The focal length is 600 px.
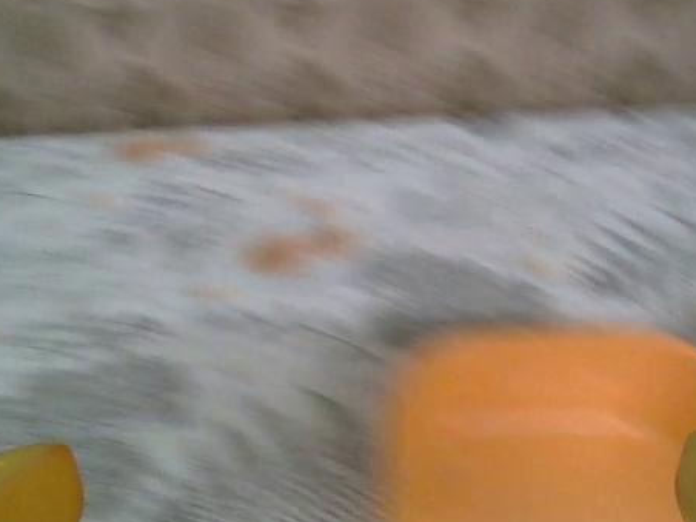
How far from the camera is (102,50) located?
0.49 meters

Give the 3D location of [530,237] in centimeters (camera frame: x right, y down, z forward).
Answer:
(12.9, -1.6, 41.9)

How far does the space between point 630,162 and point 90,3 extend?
442mm

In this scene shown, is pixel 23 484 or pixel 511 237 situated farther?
pixel 511 237

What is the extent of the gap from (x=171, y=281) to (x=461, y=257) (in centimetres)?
19.6

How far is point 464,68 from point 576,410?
0.31 m

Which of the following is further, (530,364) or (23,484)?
(530,364)

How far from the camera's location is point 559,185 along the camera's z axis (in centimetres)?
45.5

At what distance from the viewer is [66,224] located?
1.469ft

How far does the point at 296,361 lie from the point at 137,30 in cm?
30.4

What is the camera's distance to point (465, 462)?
304 mm

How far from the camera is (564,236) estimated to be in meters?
0.42

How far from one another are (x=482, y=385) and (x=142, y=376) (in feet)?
0.64

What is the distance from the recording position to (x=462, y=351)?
0.918 ft

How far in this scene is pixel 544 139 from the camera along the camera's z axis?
0.50m

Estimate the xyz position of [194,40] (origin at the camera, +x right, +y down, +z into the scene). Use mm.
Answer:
(-124, -178, 483)

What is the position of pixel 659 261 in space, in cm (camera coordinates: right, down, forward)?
(21.1, 0.0, 39.8)

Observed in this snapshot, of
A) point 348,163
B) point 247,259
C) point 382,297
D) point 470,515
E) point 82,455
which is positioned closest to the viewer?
point 470,515

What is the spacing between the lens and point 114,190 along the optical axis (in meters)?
0.47

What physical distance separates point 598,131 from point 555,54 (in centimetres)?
7.5

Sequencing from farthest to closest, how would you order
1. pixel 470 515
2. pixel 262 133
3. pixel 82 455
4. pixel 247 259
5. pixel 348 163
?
1. pixel 262 133
2. pixel 348 163
3. pixel 247 259
4. pixel 82 455
5. pixel 470 515

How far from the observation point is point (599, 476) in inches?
11.59

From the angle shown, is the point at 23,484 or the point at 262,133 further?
the point at 262,133
